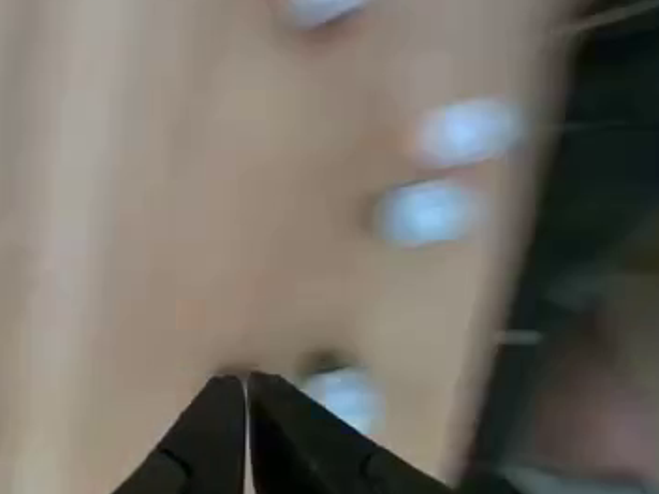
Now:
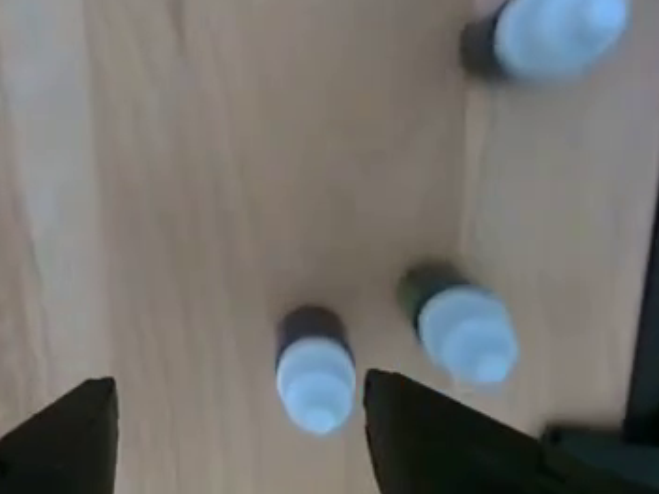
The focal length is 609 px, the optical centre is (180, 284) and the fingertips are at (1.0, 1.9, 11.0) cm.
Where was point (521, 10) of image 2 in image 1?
[396, 199]
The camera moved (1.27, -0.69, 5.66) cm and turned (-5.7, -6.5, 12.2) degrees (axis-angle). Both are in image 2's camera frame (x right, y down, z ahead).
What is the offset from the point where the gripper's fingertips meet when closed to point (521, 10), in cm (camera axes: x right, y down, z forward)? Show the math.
Match in image 1: (396, 199)
Lens distortion: small
Without the rotation = (396, 199) rotated by (5.7, 6.5, -12.2) degrees = (451, 76)
Disparity in x = 451 - 521 = -70 px
Pixels from centre = 451 - 180 = 271 px
Depth = (focal length * move right - pixels from centre * move ahead) / disparity = (609 * 1.27 - 271 * 5.66) / (-70) = (773.43 - 1533.86) / (-70) = -760.43 / (-70) = 10.9 cm
Right of the camera = (x - centre x) * depth / focal length = (521 - 180) * 10.9 / 609 = 6.1 cm
Down from the camera = (y - centre y) * depth / focal length = (10 - 284) * 10.9 / 609 = -4.9 cm
Offset = (right, down, depth) - fingertips = (6.1, -4.9, 10.9) - (1.0, 1.9, 11.0) = (5.1, -6.8, -0.1) cm
If I closed now, would that point be between the fingertips? no
